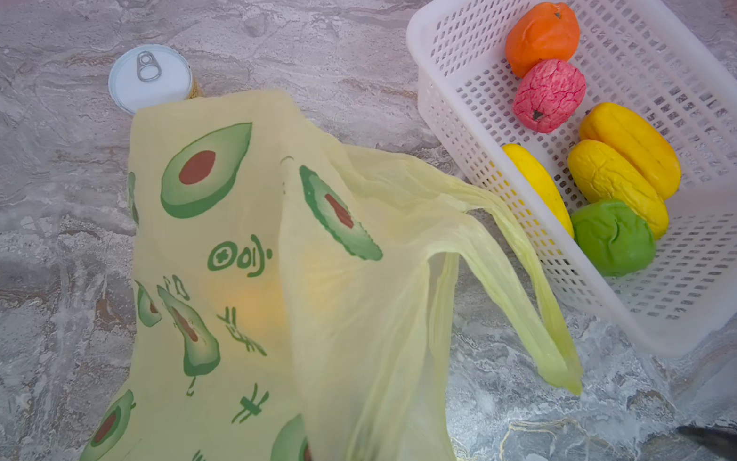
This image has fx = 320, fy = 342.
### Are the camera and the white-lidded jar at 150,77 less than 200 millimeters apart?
Nope

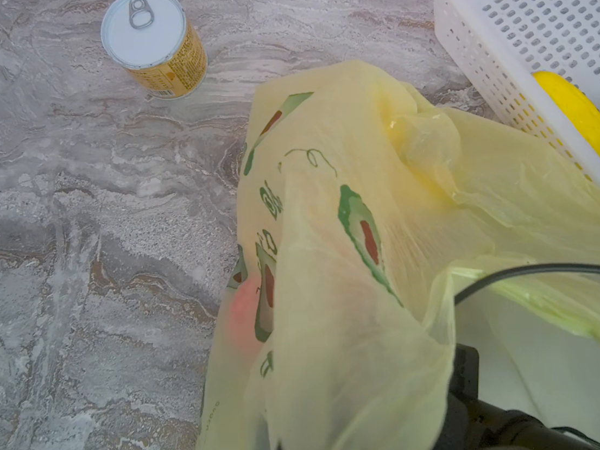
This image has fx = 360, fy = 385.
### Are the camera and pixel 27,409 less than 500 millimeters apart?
Yep

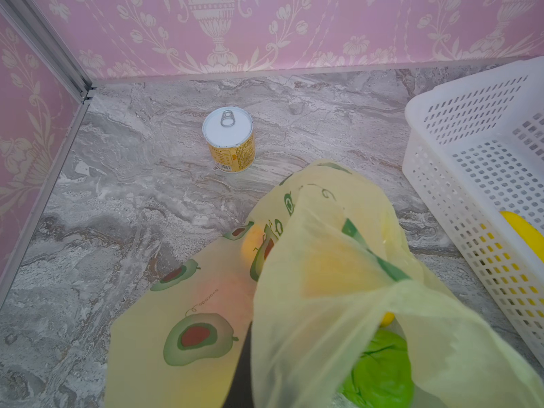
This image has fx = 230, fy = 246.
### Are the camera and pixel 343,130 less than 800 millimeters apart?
Yep

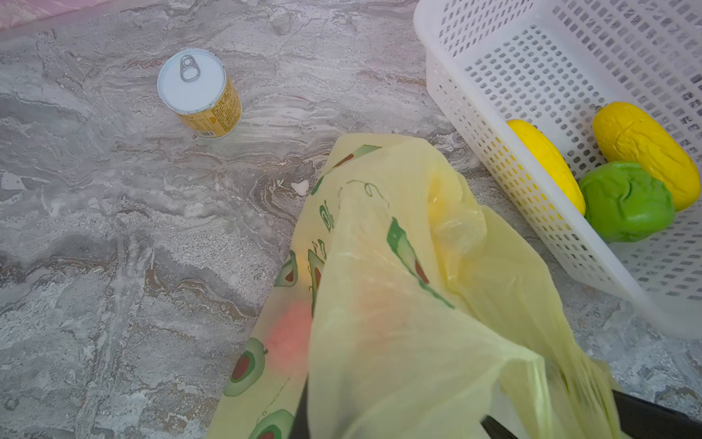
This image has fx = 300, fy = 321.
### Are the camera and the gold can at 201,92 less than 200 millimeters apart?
Nope

